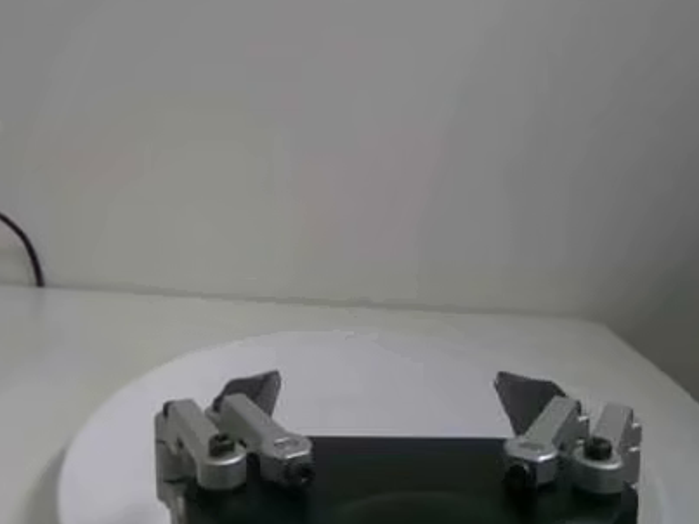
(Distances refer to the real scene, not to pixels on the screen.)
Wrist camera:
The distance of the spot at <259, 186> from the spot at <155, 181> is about 4 in.
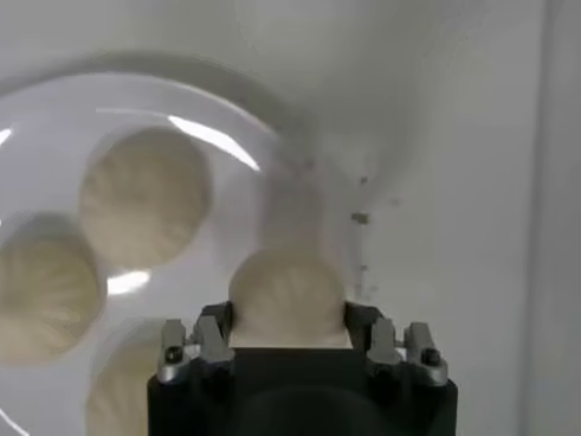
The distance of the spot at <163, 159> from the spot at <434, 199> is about 10 in.
